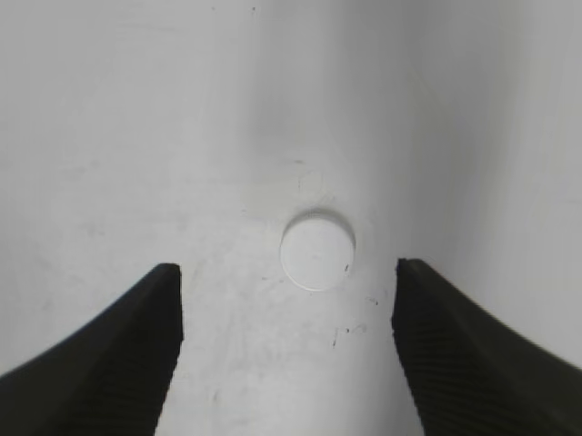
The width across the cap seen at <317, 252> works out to 3.7 cm.
